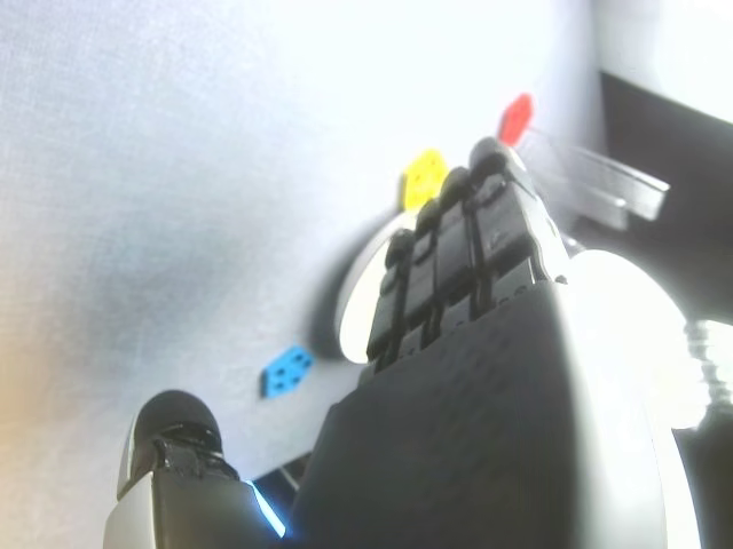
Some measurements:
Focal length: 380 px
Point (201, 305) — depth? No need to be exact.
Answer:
9 in
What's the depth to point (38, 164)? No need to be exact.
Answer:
6 in
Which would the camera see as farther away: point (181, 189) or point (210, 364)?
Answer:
Point (210, 364)
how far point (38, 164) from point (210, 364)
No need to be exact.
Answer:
6 in
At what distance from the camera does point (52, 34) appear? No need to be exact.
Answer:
5 in
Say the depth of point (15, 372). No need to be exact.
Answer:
7 in
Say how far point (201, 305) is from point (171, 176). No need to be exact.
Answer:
3 in
